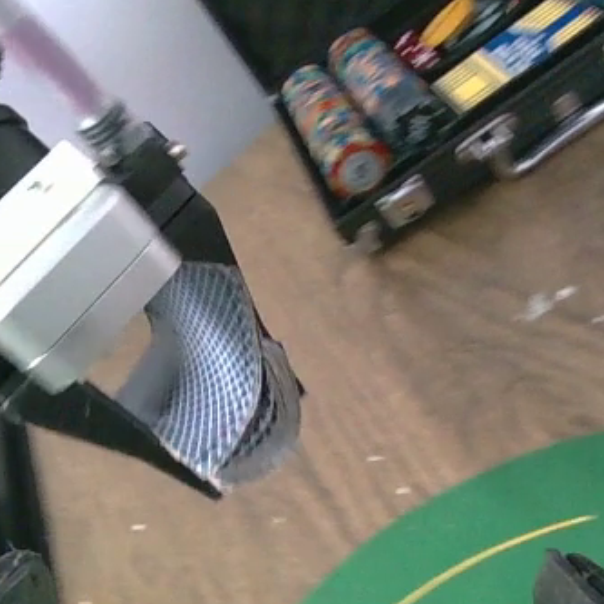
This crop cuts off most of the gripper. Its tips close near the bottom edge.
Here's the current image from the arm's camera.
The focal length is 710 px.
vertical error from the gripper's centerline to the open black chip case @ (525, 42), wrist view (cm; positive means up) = +5.5
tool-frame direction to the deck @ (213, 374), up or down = down
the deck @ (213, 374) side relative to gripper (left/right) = left
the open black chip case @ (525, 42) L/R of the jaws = right
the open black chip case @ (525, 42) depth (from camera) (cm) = 43.3
